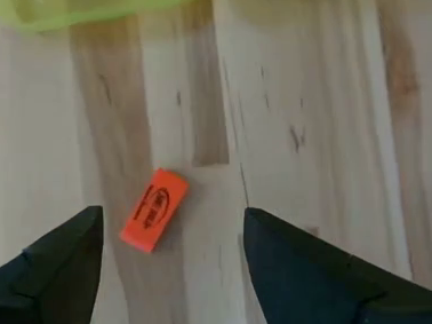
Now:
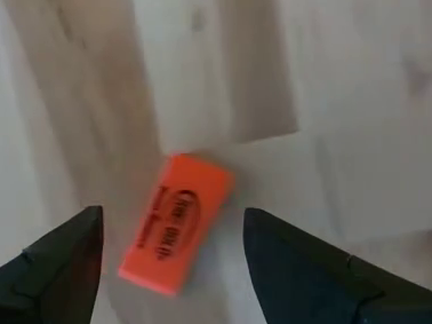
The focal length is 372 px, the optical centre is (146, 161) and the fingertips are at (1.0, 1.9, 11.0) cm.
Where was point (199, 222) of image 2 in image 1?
[168, 208]
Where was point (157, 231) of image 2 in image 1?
[144, 211]
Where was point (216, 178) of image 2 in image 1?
[180, 184]
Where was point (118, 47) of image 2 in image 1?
[135, 109]
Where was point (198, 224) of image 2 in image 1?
[167, 210]
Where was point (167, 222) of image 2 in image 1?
[151, 206]
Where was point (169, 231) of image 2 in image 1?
[151, 212]
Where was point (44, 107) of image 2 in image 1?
[91, 138]
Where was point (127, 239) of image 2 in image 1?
[128, 214]
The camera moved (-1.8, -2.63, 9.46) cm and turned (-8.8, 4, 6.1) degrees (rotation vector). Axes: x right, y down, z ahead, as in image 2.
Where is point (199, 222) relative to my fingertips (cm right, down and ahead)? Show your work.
Match in image 1: (168, 208)
Lens distortion: small
With the camera's turn undone = (168, 208) rotated by (8.8, -4, -6.1) degrees = (144, 149)
Parallax in y = 149 - 222 = -73 px
Pixels from centre = 149 - 161 = -12 px
Depth = (focal length * move down - pixels from centre * move ahead) / parallax = (372 * (-2.63) - (-12) * 9.46) / (-73) = (-978.36 - (-113.52)) / (-73) = -864.84 / (-73) = 11.8 cm
Right of the camera = (x - centre x) * depth / focal length = (199 - 146) * 11.8 / 372 = 1.7 cm
Down from the camera = (y - centre y) * depth / focal length = (222 - 161) * 11.8 / 372 = 1.9 cm
From the fingertips = (right, down, depth) - fingertips = (1.7, 1.9, 11.8) - (1.0, 1.9, 11.0) = (0.7, 0.0, 0.8) cm
Between the fingers? maybe
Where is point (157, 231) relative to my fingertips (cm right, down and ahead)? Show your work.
Match in image 1: (144, 211)
Lens distortion: small
With the camera's turn undone = (144, 211) rotated by (8.8, -4, -6.1) degrees = (120, 155)
Parallax in y = 155 - 231 = -76 px
Pixels from centre = 155 - 161 = -6 px
Depth = (focal length * move down - pixels from centre * move ahead) / parallax = (372 * (-2.63) - (-6) * 9.46) / (-76) = (-978.36 - (-56.76)) / (-76) = -921.6 / (-76) = 12.1 cm
Right of the camera = (x - centre x) * depth / focal length = (157 - 146) * 12.1 / 372 = 0.4 cm
Down from the camera = (y - centre y) * depth / focal length = (231 - 161) * 12.1 / 372 = 2.3 cm
From the fingertips = (right, down, depth) - fingertips = (0.4, 2.3, 12.1) - (1.0, 1.9, 11.0) = (-0.6, 0.4, 1.1) cm
Between the fingers? maybe
